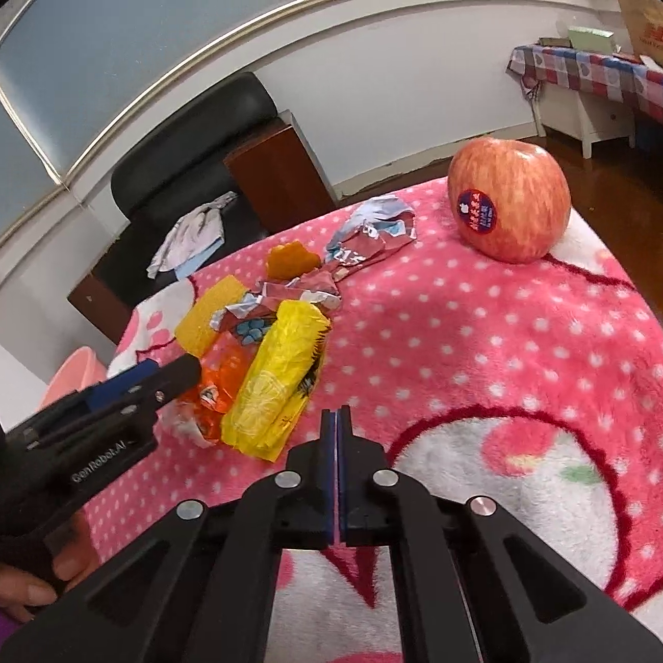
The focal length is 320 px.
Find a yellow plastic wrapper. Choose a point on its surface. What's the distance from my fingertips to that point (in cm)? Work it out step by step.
Where the fingertips would meet: at (335, 422), depth: about 12.9 cm
Yellow plastic wrapper: at (281, 376), depth: about 16.5 cm
Forward = object depth - fingertip depth = 16.5 - 12.9 = 3.6 cm
Right of the fingertips: about -2.8 cm
Down from the fingertips: about -1.5 cm
Total distance = sqrt(forward^2 + right^2 + down^2) = sqrt(3.6^2 + (-2.8)^2 + (-1.5)^2) = 4.8 cm
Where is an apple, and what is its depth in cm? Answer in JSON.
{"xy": [508, 192], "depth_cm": 13.5}
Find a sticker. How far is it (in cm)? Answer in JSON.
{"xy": [477, 210], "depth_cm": 15.4}
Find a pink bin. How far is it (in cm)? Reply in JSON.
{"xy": [75, 381], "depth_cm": 39.0}
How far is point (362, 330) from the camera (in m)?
0.197
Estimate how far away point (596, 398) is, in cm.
10.5
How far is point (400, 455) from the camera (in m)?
0.138
